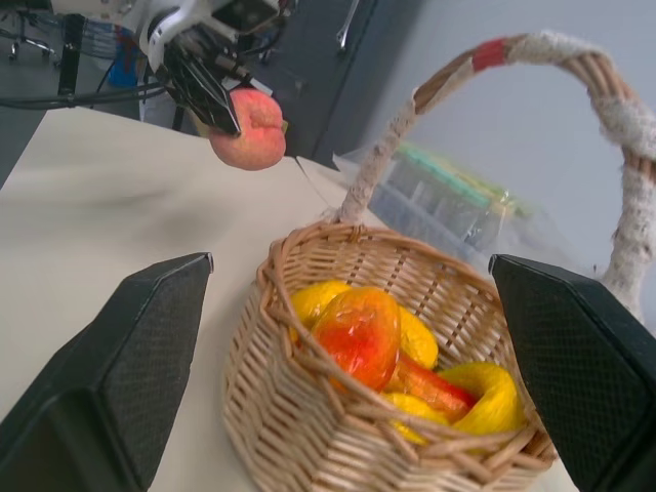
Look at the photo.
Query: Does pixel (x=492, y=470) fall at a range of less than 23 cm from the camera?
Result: yes
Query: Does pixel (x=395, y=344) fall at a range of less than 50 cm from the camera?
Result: yes
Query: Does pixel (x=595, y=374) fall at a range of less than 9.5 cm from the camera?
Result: yes
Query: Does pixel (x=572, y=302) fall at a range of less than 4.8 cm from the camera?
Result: no
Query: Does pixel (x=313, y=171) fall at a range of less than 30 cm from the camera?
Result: no
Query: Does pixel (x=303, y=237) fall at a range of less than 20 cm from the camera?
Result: no
